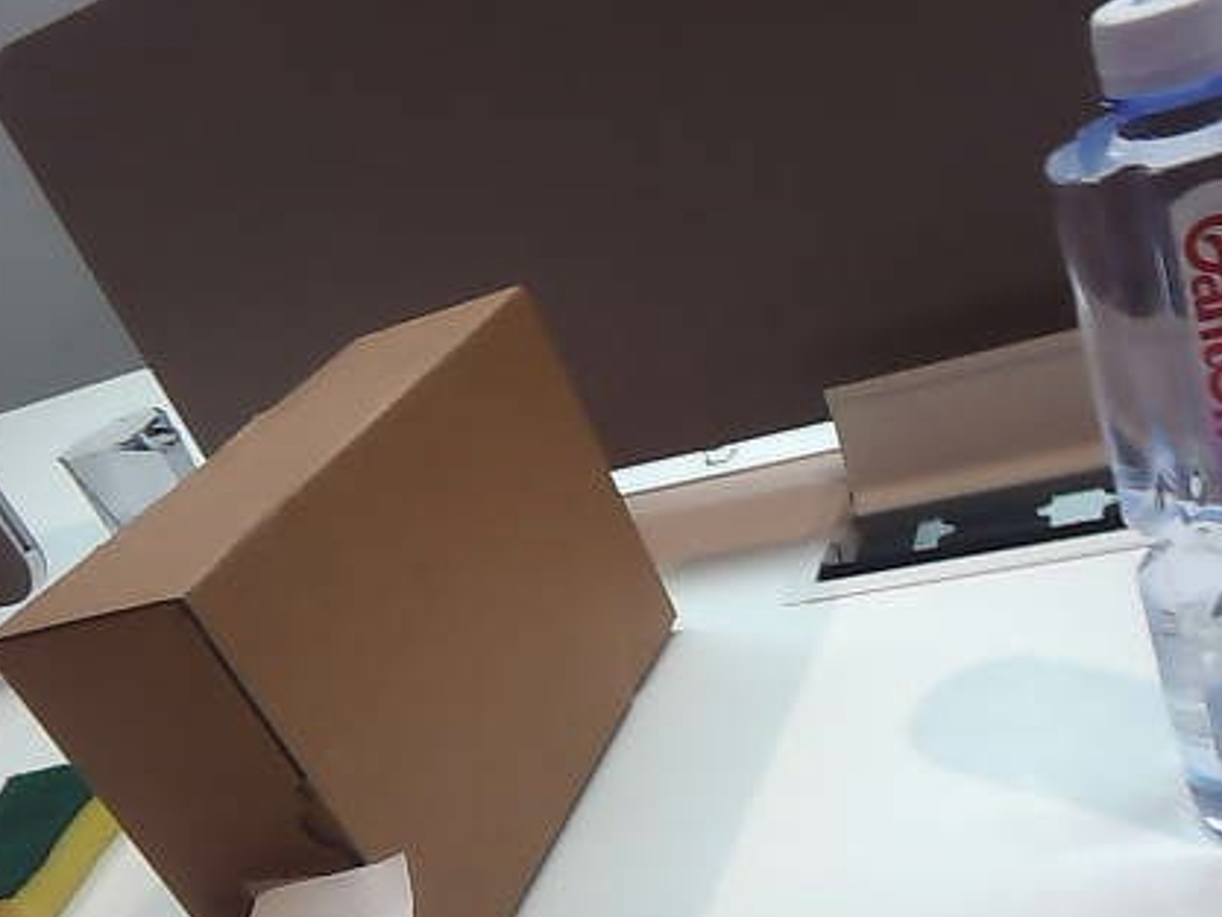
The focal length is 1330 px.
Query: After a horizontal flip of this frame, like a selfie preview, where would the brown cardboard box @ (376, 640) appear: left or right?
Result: right
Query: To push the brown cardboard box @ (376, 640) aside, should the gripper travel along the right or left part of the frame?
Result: left
